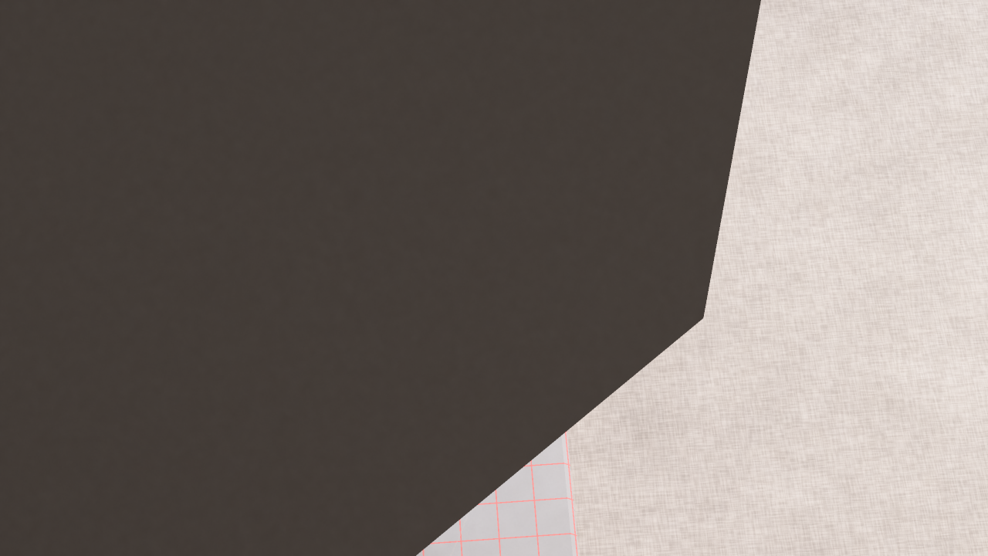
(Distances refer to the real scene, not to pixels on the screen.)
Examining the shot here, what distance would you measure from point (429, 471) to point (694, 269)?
0.082 metres

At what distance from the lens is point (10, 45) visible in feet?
0.613

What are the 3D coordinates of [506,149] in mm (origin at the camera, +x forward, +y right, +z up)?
(288, 2, 22)

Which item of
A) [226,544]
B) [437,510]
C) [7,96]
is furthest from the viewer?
[437,510]

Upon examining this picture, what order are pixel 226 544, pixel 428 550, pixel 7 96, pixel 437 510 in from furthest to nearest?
1. pixel 428 550
2. pixel 437 510
3. pixel 226 544
4. pixel 7 96

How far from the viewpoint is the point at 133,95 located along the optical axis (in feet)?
0.681

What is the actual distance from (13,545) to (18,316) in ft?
0.184

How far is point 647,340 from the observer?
0.411 meters

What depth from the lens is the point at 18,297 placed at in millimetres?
220

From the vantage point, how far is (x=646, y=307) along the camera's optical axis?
1.293ft

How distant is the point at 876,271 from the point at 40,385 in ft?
3.965

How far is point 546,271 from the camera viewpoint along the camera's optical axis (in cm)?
33.7

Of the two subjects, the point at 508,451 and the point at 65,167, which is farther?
the point at 508,451

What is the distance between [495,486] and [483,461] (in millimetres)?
20

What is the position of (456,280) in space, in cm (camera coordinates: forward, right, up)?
(31.0, -0.7, -0.1)

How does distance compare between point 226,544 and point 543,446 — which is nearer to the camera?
point 226,544

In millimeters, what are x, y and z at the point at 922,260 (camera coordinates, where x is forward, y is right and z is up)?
(1390, 352, 14)

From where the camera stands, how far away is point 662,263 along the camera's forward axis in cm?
38.1

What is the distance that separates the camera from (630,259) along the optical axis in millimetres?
365

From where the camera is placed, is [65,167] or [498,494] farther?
[498,494]

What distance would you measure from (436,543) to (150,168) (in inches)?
12.41

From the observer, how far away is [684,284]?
402 millimetres

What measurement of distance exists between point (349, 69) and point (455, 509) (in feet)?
0.592
